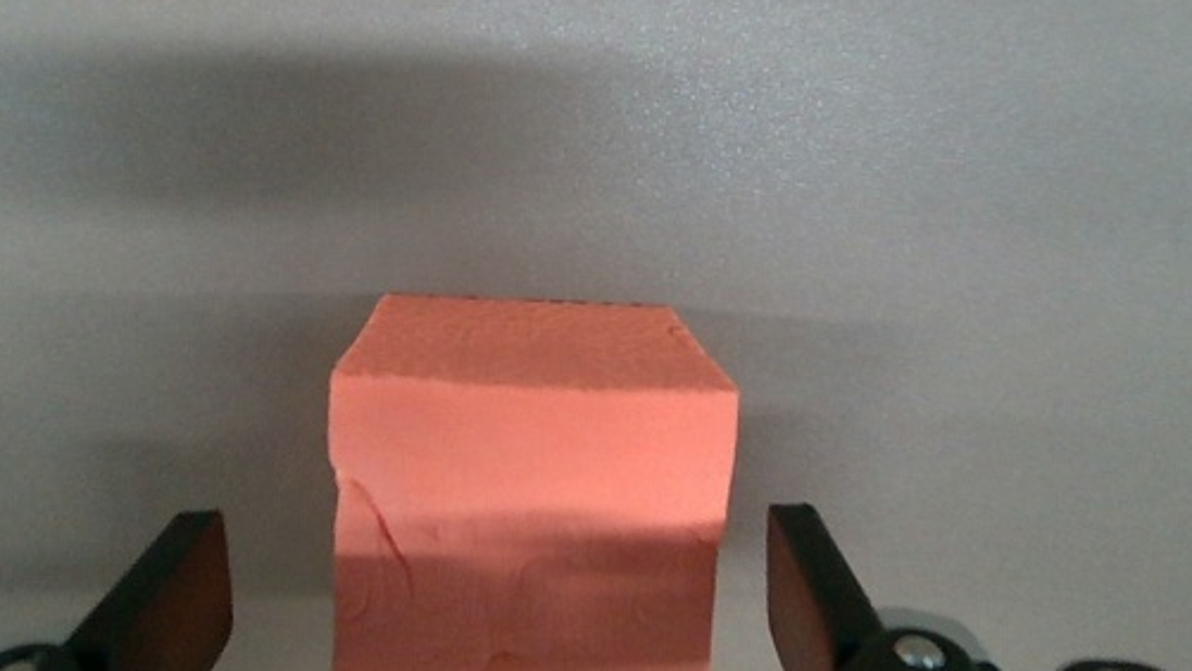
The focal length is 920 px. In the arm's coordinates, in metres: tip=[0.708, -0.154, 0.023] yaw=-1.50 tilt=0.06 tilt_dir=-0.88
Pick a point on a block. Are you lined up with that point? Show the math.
Block: pixel (529, 553)
Spot straight below the gripper: (502, 543)
Offset right in the picture ≈ 0.004 m
Offset up in the picture ≈ 0.010 m
Picture right, in the arm's axes = (cos(yaw), sin(yaw)) = (cos(-1.50), sin(-1.50)) = (0.071, -0.997)
Picture up, in the arm's axes = (-sin(yaw), cos(yaw)) = (0.997, 0.071)
Move = offset right × picture right + offset up × picture up = 0.004 × (0.071, -0.997) + 0.010 × (0.997, 0.071) = (0.010, -0.003) m
New position = tip + move = (0.708, -0.154) + (0.010, -0.003) = (0.718, -0.157) m
Length of the move = √(0.010² + (-0.003)²) = 0.010 m
Lined up (within 0.02 m)? 0.010 < 0.02, so yes
